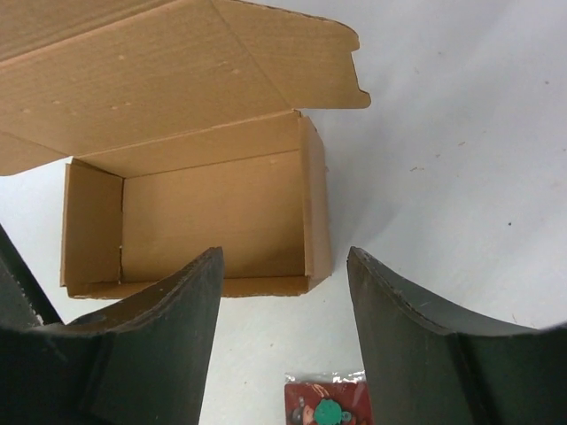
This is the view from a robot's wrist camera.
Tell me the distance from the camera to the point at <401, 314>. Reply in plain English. Depth: 80 mm.
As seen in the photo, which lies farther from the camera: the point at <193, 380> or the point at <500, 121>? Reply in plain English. It would be the point at <500, 121>.
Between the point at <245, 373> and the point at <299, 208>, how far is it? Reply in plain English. Approximately 123 mm.
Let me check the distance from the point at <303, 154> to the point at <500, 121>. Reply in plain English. approx 127 mm
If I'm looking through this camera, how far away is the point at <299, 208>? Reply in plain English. Close to 250 mm.
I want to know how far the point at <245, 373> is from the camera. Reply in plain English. 246 mm or so.
